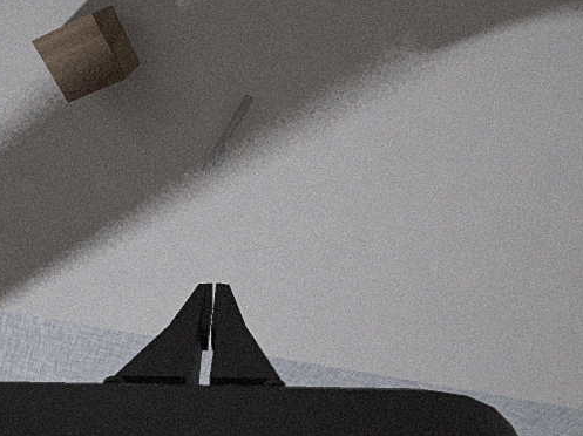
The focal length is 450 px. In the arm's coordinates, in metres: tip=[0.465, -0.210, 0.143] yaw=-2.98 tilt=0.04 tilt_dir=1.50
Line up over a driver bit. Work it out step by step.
Driver bit: pixel (228, 134)
Where the gripper would land: (230, 163)
Error right in the picture ≈ -0.001 m
Error up in the picture ≈ 0.018 m
Picture right, in the arm's axes = (cos(yaw), sin(yaw)) = (cos(-2.98), sin(-2.98)) = (-0.987, -0.161)
Picture up, in the arm's axes = (-sin(yaw), cos(yaw)) = (0.161, -0.987)
Move = error right × picture right + error up × picture up = -0.001 × (-0.987, -0.161) + 0.018 × (0.161, -0.987) = (0.004, -0.018) m
Target = tip + move = (0.465, -0.210) + (0.004, -0.018) = (0.469, -0.228) m
Distance to move = √(0.004² + (-0.018)²) = 0.018 m
Lined up already (within 0.02 m)? 0.018 < 0.02, so yes
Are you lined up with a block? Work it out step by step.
Block: pixel (88, 54)
Where the gripper would land: (230, 163)
Error right in the picture ≈ -0.058 m
Error up in the picture ≈ 0.061 m
Picture right, in the arm's axes = (cos(yaw), sin(yaw)) = (cos(-2.98), sin(-2.98)) = (-0.987, -0.161)
Picture up, in the arm's axes = (-sin(yaw), cos(yaw)) = (0.161, -0.987)
Move = error right × picture right + error up × picture up = -0.058 × (-0.987, -0.161) + 0.061 × (0.161, -0.987) = (0.067, -0.051) m
Target = tip + move = (0.465, -0.210) + (0.067, -0.051) = (0.532, -0.261) m
Distance to move = √(0.067² + (-0.051)²) = 0.084 m
Lined up (within 0.02 m)? 0.084 ≥ 0.02, so no
